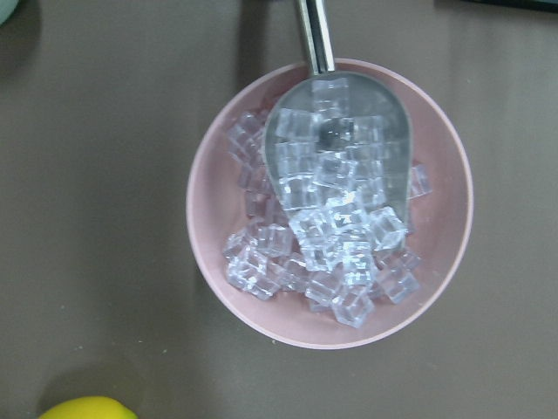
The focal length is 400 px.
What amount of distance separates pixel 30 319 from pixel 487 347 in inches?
16.90

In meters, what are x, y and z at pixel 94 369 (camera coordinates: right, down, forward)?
(-0.166, 0.144, 0.360)

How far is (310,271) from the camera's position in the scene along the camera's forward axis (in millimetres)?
297

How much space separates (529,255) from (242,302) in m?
0.295

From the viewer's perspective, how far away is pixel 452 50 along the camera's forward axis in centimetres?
38.0

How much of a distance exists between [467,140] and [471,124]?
1.5cm

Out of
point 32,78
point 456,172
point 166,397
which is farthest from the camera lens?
point 166,397

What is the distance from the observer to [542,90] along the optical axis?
1.282ft

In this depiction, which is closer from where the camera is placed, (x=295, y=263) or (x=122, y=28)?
(x=295, y=263)

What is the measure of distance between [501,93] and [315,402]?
1.133ft

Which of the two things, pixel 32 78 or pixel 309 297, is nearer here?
pixel 309 297

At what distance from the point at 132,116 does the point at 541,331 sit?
0.445 meters

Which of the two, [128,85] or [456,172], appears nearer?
[456,172]

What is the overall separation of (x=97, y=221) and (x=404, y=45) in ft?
1.056

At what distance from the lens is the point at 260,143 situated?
30.4 centimetres

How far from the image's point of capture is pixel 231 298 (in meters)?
0.282

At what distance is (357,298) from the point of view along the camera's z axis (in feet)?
0.996

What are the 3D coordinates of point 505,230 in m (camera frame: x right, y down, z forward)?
(0.220, 0.021, 0.394)

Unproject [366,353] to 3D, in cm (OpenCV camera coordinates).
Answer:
(8.3, 14.0, 38.6)

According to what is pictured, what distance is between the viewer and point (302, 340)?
28.4cm

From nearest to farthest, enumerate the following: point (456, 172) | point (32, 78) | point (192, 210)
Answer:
point (192, 210)
point (456, 172)
point (32, 78)

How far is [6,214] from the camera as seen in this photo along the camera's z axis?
346 mm

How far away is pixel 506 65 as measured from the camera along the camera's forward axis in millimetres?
386
